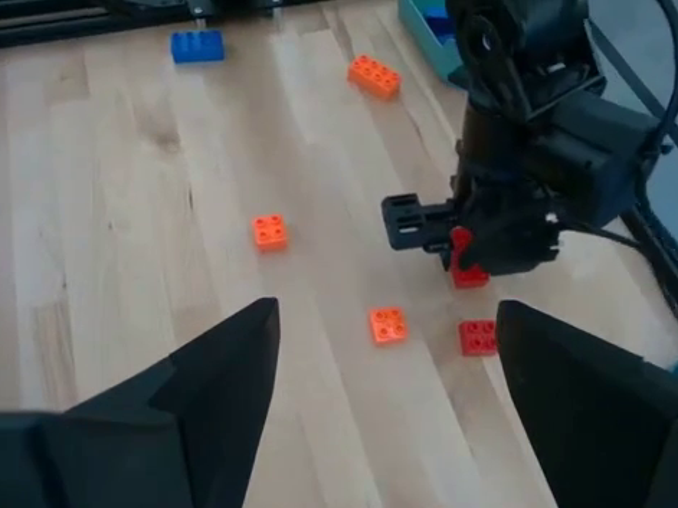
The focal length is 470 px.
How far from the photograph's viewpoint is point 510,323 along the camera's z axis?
10.1 centimetres

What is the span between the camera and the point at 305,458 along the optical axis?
41.5cm

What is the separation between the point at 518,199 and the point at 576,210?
58 millimetres

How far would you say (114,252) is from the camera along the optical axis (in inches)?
18.98

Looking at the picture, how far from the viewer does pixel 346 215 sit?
1.728 feet

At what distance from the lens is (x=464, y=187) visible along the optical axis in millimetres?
395

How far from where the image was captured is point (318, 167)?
0.551m

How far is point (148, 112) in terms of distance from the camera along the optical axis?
0.563m

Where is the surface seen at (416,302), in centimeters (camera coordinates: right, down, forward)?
(8.1, 5.1, 48.8)

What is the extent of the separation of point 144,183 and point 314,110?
22.4 cm

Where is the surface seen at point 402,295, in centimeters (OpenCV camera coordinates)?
(6.7, 4.4, 49.0)

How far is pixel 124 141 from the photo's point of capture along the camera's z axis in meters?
0.542

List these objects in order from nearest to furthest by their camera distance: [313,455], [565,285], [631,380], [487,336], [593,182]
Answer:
[631,380] → [593,182] → [313,455] → [487,336] → [565,285]

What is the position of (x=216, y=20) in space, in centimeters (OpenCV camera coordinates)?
(-16.9, -32.2, 63.9)

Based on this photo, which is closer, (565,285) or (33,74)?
(565,285)

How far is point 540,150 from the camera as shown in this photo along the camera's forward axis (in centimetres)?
31.0

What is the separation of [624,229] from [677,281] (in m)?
0.079

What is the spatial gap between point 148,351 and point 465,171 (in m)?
0.333

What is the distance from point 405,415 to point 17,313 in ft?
1.263

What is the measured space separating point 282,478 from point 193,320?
170mm

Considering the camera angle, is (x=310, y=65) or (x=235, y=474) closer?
(x=235, y=474)

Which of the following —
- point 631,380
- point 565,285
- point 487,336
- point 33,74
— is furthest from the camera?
point 33,74
